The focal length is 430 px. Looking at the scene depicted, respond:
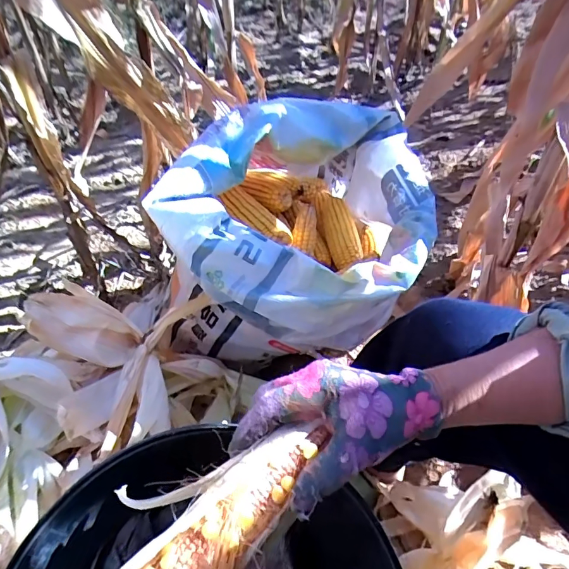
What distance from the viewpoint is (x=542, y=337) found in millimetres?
316

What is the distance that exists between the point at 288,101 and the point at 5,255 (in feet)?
3.128

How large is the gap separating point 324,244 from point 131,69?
0.399 m

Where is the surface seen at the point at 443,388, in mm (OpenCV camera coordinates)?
(110, 72, 297)

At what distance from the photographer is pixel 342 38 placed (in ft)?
6.617

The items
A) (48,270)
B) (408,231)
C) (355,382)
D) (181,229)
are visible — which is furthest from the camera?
(48,270)

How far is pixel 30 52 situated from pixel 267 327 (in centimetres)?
151.7

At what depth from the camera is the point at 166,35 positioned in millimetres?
820

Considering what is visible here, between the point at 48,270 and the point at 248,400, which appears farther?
the point at 48,270

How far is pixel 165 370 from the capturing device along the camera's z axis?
2.164 ft

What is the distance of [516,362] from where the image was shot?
1.000 feet

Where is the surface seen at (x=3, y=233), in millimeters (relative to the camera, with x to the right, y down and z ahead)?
(-827, -149, 1284)

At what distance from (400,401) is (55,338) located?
0.564 meters

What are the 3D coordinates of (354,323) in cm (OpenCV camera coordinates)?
(9.4, 5.3, 58.1)

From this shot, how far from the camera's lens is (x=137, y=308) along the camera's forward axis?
2.954 ft

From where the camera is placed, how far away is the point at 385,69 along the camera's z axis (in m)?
1.828

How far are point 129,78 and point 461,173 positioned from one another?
995 mm

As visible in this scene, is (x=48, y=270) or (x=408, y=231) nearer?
(x=408, y=231)

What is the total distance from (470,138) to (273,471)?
1409 millimetres

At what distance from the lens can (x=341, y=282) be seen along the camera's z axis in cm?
47.3

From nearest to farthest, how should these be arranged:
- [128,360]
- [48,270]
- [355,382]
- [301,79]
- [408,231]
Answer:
[355,382] < [408,231] < [128,360] < [48,270] < [301,79]

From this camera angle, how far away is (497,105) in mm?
1542

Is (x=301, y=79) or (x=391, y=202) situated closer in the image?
(x=391, y=202)
